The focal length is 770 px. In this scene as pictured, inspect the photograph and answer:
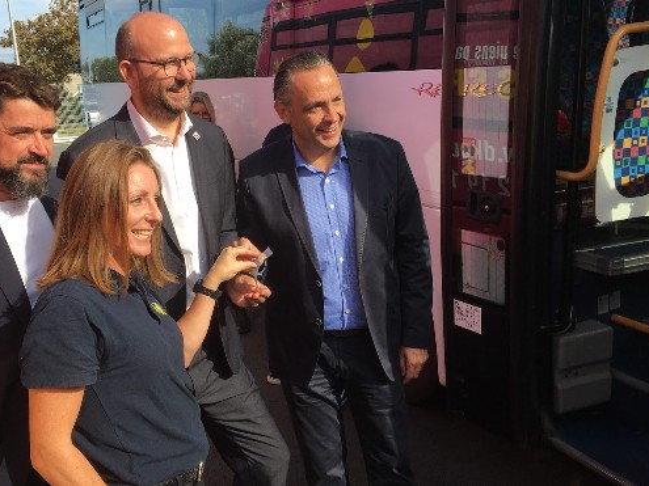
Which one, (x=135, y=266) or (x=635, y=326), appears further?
(x=635, y=326)

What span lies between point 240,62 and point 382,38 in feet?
6.72

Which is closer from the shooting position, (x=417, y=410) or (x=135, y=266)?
(x=135, y=266)

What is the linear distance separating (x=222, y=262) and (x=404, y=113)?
1860 millimetres

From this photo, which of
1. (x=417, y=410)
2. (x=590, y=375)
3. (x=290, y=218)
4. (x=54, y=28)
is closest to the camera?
(x=290, y=218)

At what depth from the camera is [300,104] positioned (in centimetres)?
262

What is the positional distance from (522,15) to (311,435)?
5.67 feet

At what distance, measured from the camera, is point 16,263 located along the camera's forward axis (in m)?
2.00

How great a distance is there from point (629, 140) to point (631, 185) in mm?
198

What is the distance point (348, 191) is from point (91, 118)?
423 inches

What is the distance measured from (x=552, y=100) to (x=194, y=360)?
161cm

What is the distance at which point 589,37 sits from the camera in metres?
3.39

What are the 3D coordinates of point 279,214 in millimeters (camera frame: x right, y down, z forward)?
(-157, -101, 2691)

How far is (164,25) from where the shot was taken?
8.68 feet

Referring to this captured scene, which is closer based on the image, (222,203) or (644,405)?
(222,203)

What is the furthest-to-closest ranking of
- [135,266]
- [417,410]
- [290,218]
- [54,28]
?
[54,28], [417,410], [290,218], [135,266]

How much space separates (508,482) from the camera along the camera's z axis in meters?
3.61

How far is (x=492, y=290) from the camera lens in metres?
3.23

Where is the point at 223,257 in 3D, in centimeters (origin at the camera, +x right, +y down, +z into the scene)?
(-30, 4, 228)

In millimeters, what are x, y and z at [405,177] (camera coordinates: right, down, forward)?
(293, -237, 2802)

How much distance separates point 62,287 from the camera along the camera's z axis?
1679mm

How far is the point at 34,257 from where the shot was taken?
206 centimetres

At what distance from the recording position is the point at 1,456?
80.4 inches
